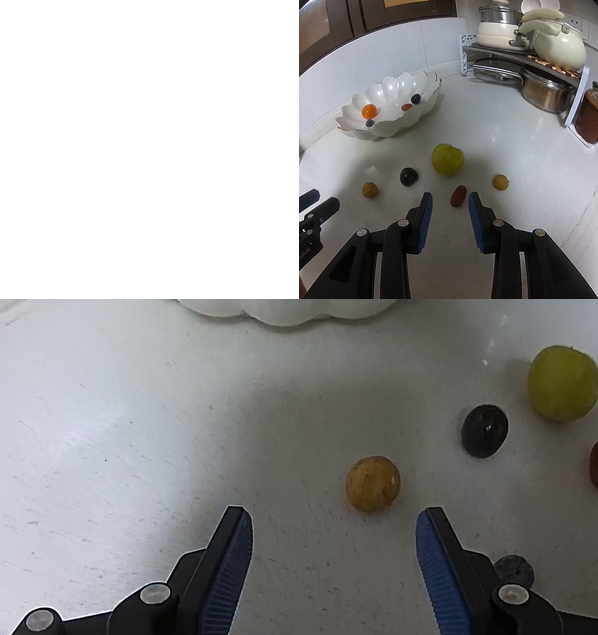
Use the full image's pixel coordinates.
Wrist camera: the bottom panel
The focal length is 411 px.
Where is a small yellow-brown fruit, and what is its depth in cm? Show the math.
Position in the image: (373, 483)
Opposite edges: (373, 455), (373, 513)
Size in pixels = 513 - 455 = 58 px
Actual size ~ 2.8 cm
Distance = focal length * actual size / size in pixels = 411 * 2.8 / 58 = 19.8 cm
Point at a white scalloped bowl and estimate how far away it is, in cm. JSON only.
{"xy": [299, 300], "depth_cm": 22.1}
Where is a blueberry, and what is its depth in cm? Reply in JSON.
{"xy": [514, 568], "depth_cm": 17.1}
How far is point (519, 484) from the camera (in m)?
0.21
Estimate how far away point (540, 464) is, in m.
0.22
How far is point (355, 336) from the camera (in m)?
0.28
